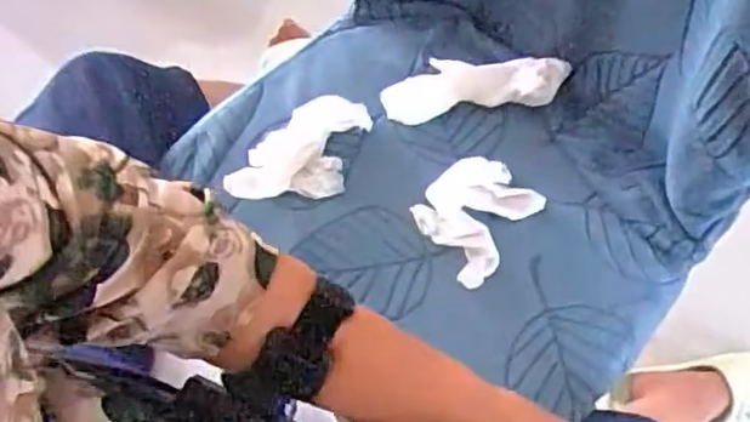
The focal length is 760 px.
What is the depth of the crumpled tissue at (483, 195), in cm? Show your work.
Edges: (533, 190), (457, 281)
Physical size ≈ 9.7 cm
Size in pixels = √((533 − 457)² + (281 − 190)²) = 119 px
Distance from the camera = focal length × physical size ÷ size in pixels = 760 × 9.7 ÷ 119 = 61.9 cm
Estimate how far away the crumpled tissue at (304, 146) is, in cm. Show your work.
Edges: (257, 199), (360, 103)
Physical size ≈ 12.0 cm
Size in pixels = √((360 − 257)² + (199 − 103)²) = 141 px
Distance from the camera = focal length × physical size ÷ size in pixels = 760 × 12.0 ÷ 141 = 64.7 cm
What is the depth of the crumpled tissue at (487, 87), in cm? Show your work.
Edges: (379, 98), (572, 69)
Physical size ≈ 17.4 cm
Size in pixels = √((572 − 379)² + (98 − 69)²) = 195 px
Distance from the camera = focal length × physical size ÷ size in pixels = 760 × 17.4 ÷ 195 = 67.8 cm
